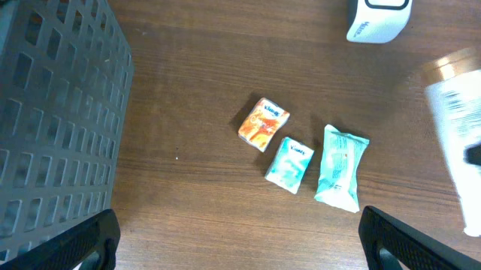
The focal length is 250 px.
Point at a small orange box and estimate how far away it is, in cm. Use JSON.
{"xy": [266, 119], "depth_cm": 39.5}
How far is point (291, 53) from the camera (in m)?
0.449
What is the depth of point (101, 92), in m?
0.313
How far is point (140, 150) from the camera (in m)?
0.405
